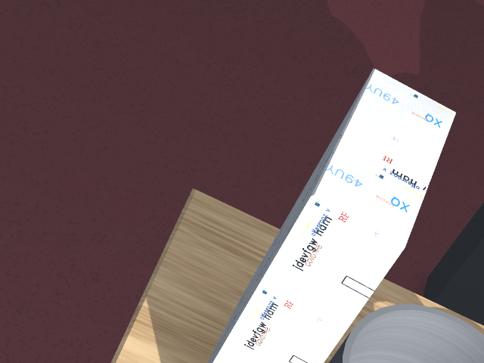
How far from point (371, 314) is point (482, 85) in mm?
1985

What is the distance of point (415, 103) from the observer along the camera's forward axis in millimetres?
498

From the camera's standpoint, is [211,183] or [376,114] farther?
[211,183]

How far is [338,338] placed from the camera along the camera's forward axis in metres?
0.484

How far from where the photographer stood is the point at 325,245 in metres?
0.455

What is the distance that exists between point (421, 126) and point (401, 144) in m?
0.017

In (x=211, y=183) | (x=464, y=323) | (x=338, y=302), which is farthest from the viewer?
(x=211, y=183)

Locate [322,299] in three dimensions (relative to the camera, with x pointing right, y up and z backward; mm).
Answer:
(31, -46, -473)

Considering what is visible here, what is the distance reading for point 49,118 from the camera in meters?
1.968

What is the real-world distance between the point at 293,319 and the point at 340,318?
0.021 m

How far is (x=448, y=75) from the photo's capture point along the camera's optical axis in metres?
2.419

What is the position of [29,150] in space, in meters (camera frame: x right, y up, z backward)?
(-0.334, 0.048, -1.907)

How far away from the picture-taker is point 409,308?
52.2 centimetres

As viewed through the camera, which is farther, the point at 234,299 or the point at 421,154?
the point at 234,299

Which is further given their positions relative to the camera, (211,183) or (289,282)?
(211,183)

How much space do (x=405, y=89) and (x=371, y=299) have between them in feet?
0.594

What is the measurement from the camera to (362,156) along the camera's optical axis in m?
0.466

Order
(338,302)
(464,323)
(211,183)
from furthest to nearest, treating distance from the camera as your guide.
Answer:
1. (211,183)
2. (464,323)
3. (338,302)

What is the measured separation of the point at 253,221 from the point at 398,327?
14.8 cm

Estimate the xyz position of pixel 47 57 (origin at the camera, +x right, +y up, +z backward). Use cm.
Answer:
(-33.0, 21.1, -206.0)

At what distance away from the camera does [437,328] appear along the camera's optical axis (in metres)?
0.532

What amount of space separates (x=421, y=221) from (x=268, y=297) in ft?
5.427

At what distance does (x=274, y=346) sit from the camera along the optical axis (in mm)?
500
